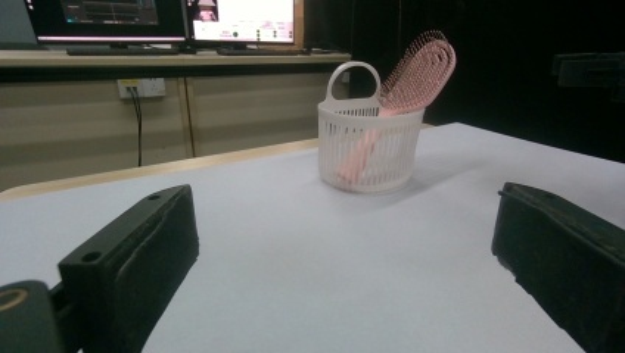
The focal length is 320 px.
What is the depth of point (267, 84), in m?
1.553
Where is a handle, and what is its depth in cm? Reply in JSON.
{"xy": [350, 63], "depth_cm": 38.7}
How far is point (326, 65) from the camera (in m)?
1.663
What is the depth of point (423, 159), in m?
0.488
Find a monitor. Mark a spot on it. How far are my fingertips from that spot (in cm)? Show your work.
Where the fingertips would meet: at (340, 197), depth: about 11.4 cm
Monitor: at (229, 22), depth: about 168.9 cm
Forward = object depth - fingertip depth = 168.9 - 11.4 = 157.5 cm
Right of the fingertips: about -45.7 cm
Down from the fingertips: about -82.6 cm
Distance = sqrt(forward^2 + right^2 + down^2) = sqrt(157.5^2 + (-45.7)^2 + (-82.6)^2) = 183.6 cm
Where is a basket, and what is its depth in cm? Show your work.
Location: (367, 141)
Edge pixels: (319, 119), (416, 138)
Apparent size = sqrt((416 - 319)^2 + (138 - 119)^2) = 99 px
True size: about 11.6 cm
Distance from the camera = focal length * true size / apparent size = 320 * 11.6 / 99 = 37.5 cm
